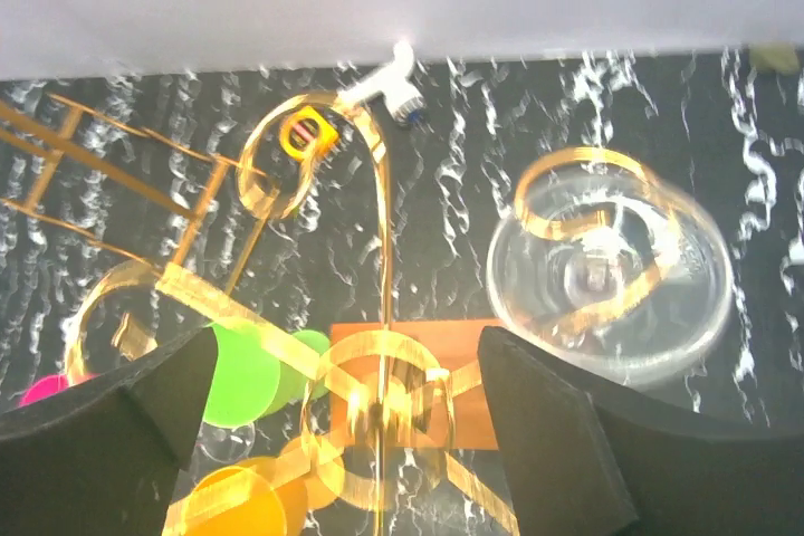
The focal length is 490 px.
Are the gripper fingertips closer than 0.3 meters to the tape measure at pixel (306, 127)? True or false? false
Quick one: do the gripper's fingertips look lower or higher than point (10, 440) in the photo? higher
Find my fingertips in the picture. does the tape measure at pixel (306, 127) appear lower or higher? higher
